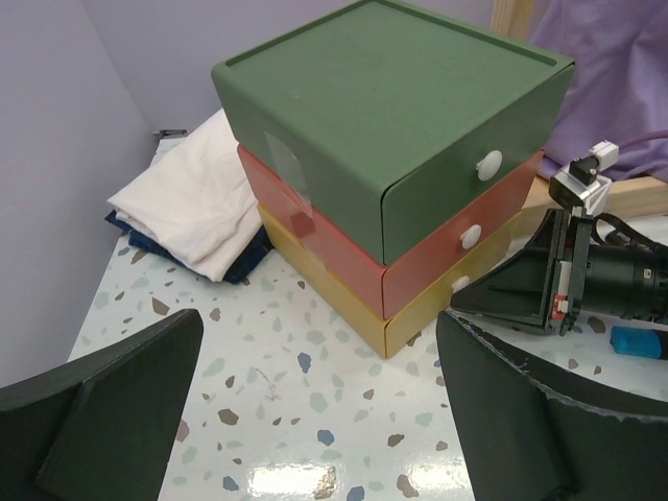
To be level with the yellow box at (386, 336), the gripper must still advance 9.7 cm.
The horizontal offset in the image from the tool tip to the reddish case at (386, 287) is 4.1 cm right.
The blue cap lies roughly 34.5 cm from the fingertips.
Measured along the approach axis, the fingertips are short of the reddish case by 9.2 cm.
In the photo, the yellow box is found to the right of the gripper.
